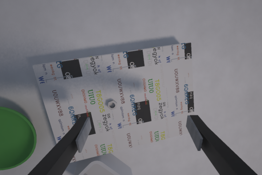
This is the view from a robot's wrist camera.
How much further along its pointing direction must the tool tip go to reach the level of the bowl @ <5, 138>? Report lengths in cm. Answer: 4.6 cm
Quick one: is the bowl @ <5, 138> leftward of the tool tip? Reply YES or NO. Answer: YES
